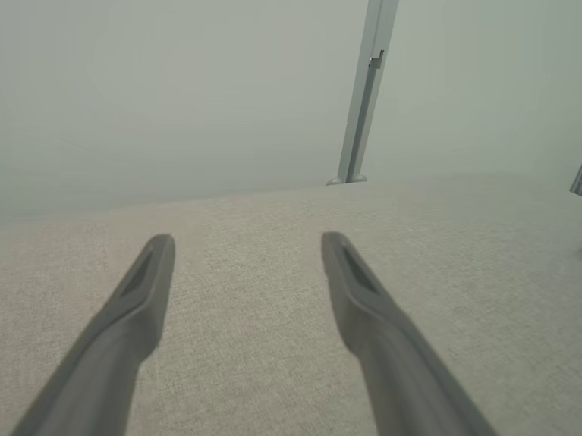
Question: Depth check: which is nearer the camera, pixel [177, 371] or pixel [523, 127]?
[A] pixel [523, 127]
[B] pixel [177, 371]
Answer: B

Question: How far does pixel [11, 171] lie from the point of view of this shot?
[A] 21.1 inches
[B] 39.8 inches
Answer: A

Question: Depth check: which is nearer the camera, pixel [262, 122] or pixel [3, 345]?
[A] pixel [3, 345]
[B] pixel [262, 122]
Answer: A

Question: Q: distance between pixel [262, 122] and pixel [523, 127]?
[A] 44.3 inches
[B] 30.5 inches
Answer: B

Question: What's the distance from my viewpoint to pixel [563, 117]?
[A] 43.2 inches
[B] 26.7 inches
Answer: A

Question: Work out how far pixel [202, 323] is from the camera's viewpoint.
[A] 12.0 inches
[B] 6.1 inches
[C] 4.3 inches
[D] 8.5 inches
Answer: D

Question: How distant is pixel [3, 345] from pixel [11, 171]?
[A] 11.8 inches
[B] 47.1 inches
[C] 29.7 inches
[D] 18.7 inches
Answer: D

